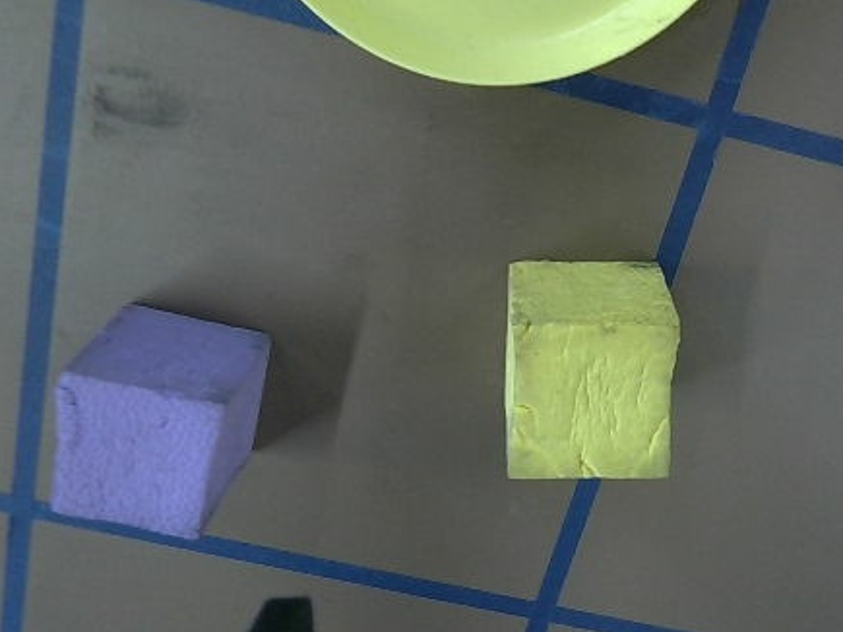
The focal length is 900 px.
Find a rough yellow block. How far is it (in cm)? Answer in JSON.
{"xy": [593, 326], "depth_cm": 30.0}
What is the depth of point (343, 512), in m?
0.396
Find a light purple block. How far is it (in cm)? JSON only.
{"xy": [157, 400], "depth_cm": 30.5}
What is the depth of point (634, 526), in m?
0.400
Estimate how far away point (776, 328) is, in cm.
36.6
